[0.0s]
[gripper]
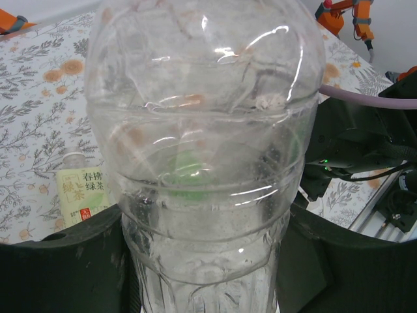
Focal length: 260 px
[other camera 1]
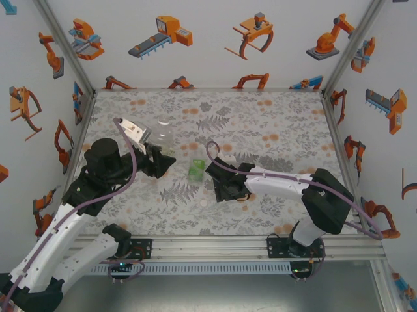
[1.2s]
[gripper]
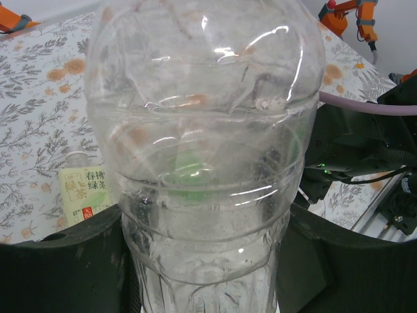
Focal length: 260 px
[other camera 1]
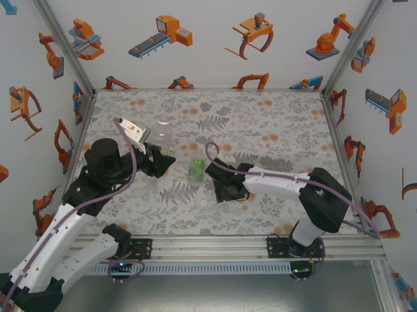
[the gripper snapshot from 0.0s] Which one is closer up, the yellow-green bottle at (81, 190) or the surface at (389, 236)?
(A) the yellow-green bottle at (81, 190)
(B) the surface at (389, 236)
A
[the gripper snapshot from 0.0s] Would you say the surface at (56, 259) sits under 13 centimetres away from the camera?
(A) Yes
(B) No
A
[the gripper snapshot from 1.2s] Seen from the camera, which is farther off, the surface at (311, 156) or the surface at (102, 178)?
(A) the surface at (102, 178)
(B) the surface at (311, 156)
A
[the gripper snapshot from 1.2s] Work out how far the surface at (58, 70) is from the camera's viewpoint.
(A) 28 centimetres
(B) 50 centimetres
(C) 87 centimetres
B
